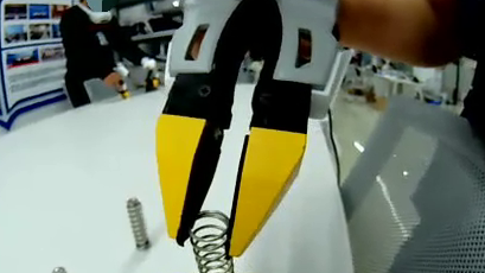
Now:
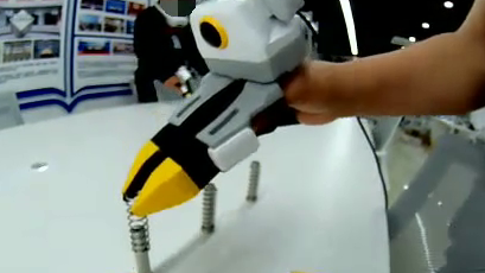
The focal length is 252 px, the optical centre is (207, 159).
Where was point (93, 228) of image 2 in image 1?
[30, 266]
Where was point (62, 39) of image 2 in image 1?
out of view
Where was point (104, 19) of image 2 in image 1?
[29, 27]
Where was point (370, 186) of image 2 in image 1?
[320, 161]
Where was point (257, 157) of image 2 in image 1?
hidden
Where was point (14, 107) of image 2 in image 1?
out of view
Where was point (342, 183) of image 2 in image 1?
hidden
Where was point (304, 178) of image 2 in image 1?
hidden
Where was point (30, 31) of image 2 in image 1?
out of view
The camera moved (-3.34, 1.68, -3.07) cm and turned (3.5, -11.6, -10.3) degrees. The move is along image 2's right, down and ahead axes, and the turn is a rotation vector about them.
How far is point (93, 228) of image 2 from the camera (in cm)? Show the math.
In image 1: (30, 266)
Lens distortion: too large to triangulate
Depth by eye ≈ 27.4 cm
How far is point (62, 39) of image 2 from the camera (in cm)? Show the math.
In image 1: out of view, so can't triangulate
Depth by eye ≈ 183.8 cm
